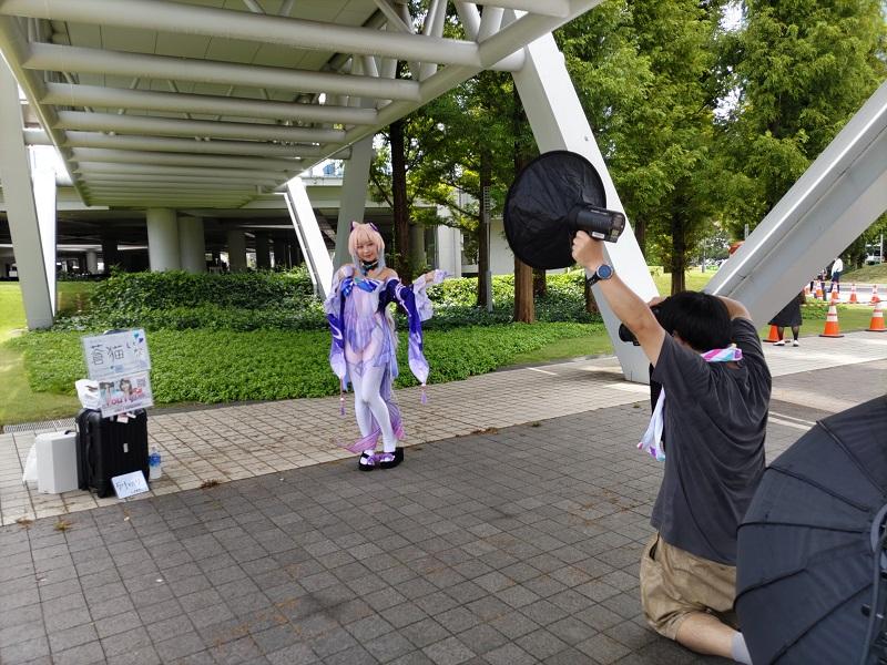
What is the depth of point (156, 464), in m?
5.820
